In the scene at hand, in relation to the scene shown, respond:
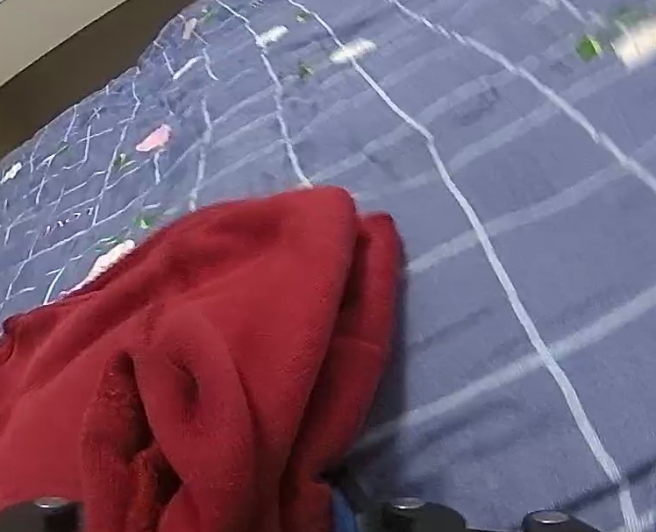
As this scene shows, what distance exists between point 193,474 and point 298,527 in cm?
2.6

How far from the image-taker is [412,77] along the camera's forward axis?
0.406 meters

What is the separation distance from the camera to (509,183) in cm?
26.2

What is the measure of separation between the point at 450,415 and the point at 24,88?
71.72 inches

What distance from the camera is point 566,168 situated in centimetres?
25.2

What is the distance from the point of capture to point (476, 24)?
429 millimetres

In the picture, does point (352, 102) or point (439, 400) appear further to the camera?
point (352, 102)

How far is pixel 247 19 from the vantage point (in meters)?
0.885

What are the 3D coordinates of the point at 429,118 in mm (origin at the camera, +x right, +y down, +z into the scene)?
(56, -80, 348)

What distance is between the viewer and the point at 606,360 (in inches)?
6.73

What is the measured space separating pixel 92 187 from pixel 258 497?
0.579 metres

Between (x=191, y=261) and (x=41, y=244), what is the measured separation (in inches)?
14.73

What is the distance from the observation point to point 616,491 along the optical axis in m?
0.140

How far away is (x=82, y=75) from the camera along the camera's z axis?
170.5cm

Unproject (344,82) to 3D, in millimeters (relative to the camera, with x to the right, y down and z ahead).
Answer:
(14, -131, 460)

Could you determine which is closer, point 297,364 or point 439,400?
point 297,364

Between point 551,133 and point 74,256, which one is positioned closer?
point 551,133
